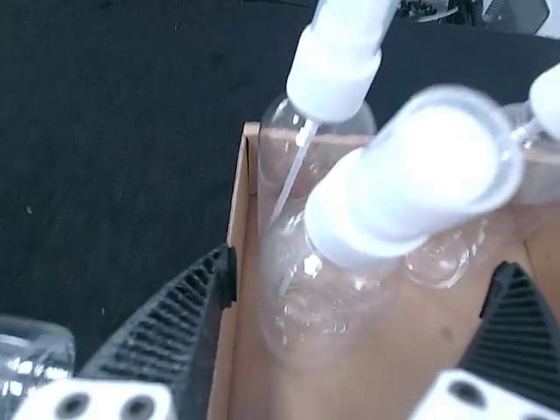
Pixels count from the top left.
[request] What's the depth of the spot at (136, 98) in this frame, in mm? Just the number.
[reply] 266
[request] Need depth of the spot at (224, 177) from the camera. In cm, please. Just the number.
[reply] 23.6
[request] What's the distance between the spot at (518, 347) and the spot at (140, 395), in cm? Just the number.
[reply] 7.6
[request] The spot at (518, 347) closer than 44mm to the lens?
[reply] no
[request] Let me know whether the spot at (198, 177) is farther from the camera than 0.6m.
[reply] no
